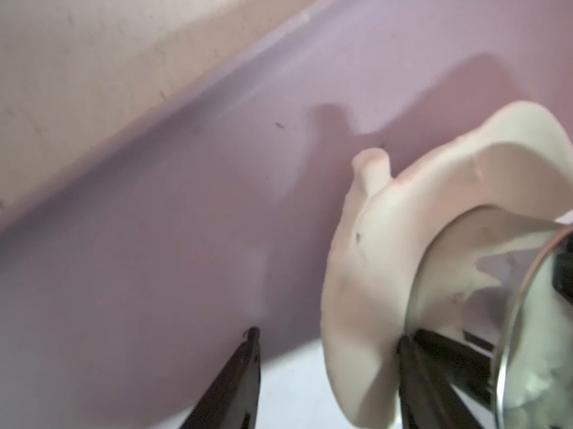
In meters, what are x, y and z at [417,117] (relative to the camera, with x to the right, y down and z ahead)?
(0.045, -0.031, 0.096)

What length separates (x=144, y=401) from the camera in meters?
0.100

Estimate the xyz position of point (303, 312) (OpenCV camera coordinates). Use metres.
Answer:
(0.007, 0.031, 0.106)

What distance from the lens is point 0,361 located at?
3.49 inches

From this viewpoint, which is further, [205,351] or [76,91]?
[205,351]

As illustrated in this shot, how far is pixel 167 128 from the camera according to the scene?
0.273ft

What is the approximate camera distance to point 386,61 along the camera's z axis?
0.089m

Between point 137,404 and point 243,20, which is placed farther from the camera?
point 137,404

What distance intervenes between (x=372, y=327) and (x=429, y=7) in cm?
9.6

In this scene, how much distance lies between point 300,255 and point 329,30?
6.5 centimetres

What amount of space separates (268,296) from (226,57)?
2.68 inches

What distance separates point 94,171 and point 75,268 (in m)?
0.024

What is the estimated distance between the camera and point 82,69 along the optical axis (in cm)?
7.6

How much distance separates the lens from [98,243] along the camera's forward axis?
0.285 feet

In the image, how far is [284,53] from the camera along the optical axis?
83 mm

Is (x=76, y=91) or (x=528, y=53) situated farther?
(x=528, y=53)

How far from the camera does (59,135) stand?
0.258 feet

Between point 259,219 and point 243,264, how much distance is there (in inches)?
0.56

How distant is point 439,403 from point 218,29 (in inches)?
3.95

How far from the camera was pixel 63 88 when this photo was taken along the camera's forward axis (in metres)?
0.076

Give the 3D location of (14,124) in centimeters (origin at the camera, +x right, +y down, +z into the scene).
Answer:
(-6.1, -2.0, 7.6)
